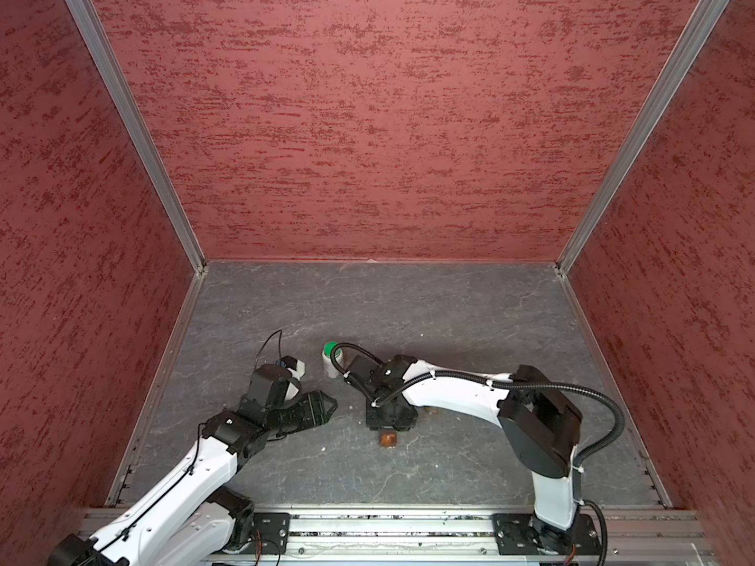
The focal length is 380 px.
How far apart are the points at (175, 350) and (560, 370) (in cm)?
104.1
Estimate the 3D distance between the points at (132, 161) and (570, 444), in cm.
108.2
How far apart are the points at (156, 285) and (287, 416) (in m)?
0.605
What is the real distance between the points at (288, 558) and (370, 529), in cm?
16.8
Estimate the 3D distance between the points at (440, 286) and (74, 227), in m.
0.917
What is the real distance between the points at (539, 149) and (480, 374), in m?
0.684
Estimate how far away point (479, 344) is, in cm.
104.6
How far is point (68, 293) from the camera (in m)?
0.726
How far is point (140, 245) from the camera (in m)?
0.959
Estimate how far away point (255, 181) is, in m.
1.043
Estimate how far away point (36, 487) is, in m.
0.663
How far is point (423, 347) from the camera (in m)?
1.049
